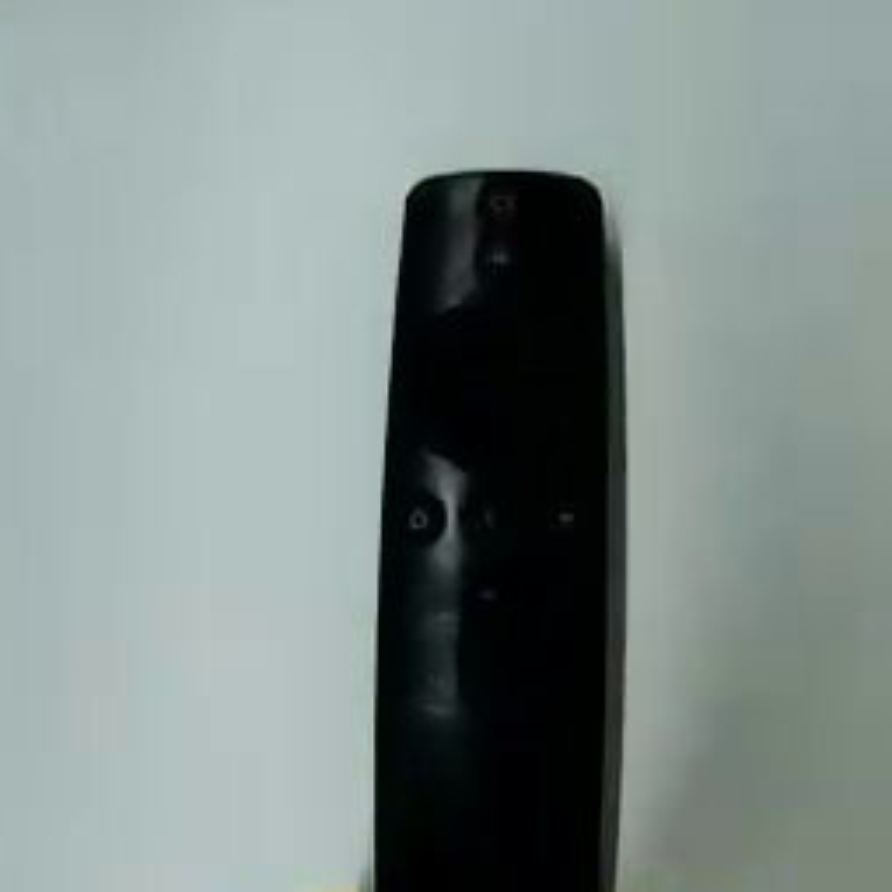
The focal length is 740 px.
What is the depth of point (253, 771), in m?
0.133
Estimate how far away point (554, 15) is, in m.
0.152
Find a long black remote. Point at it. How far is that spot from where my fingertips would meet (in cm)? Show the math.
Where the fingertips would meet: pixel (485, 816), depth ≈ 12.4 cm
Long black remote: pixel (498, 435), depth ≈ 12.1 cm
Forward = object depth - fingertip depth = 12.1 - 12.4 = -0.3 cm
Right of the fingertips ≈ 0.2 cm
Down from the fingertips ≈ -6.6 cm
Distance = √(forward² + right² + down²) = √((-0.3)² + 0.2² + (-6.6)²) = 6.6 cm
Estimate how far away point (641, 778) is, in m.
0.129
